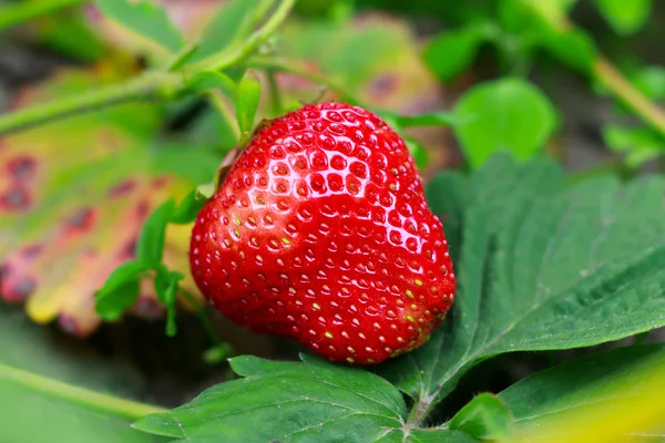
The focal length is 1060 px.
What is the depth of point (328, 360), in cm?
14.7
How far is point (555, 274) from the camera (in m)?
0.155
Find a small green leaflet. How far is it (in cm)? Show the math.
Location: (503, 120)
Opposite edges: (454, 129), (554, 111)
Apparent size = √((554 − 454)² + (129 − 111)²) = 102 px
True size ≈ 2.0 cm
Depth = focal length × true size / apparent size = 1060 × 2.0 / 102 = 20.8 cm
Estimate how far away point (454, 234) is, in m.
0.162
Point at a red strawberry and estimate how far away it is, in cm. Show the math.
Location: (327, 238)
Opposite edges: (243, 154), (425, 338)
Apparent size = √((425 − 243)² + (338 − 154)²) = 259 px
True size ≈ 3.5 cm
Depth = focal length × true size / apparent size = 1060 × 3.5 / 259 = 14.3 cm
